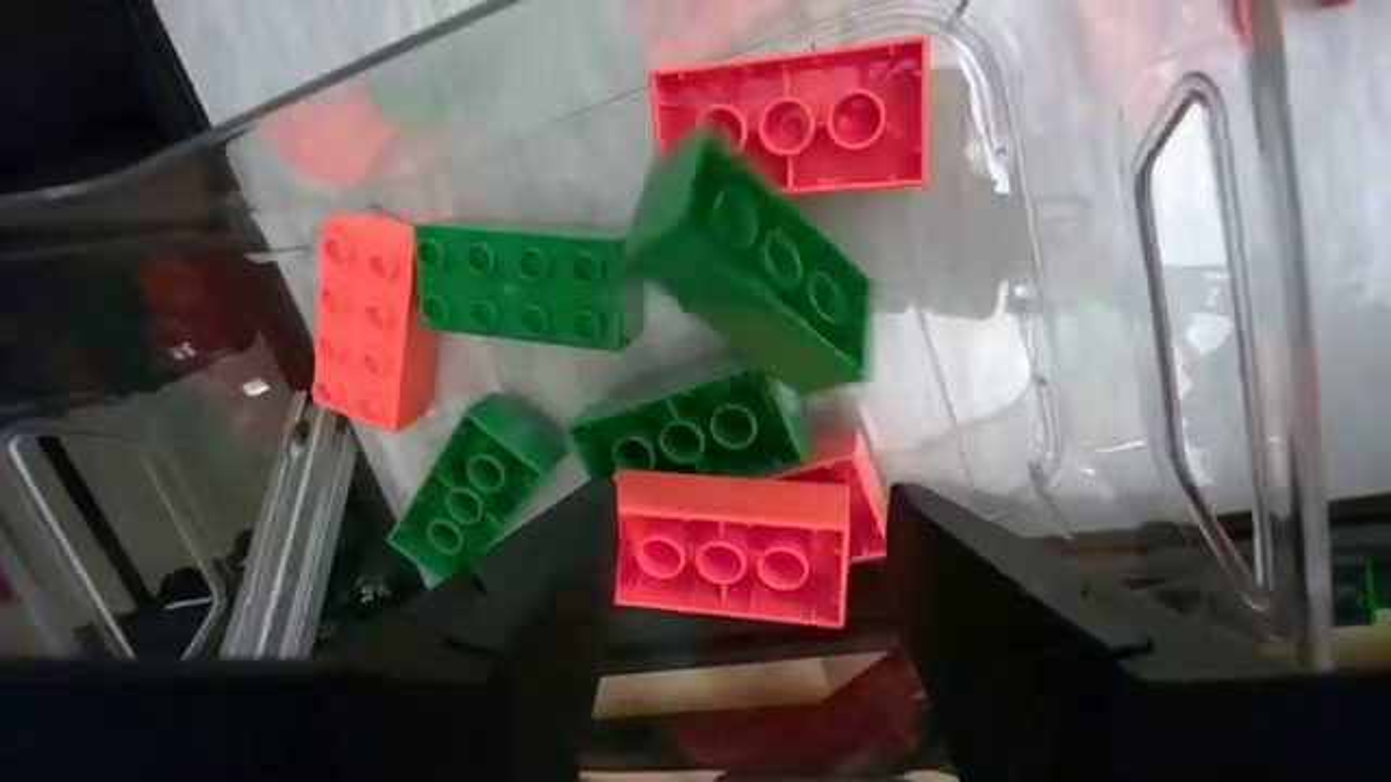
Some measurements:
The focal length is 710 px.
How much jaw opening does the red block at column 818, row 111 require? 3.1 cm
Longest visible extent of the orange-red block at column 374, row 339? 6.7 cm
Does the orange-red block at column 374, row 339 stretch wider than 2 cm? yes
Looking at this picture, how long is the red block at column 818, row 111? 6.4 cm
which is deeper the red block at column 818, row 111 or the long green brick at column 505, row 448 the long green brick
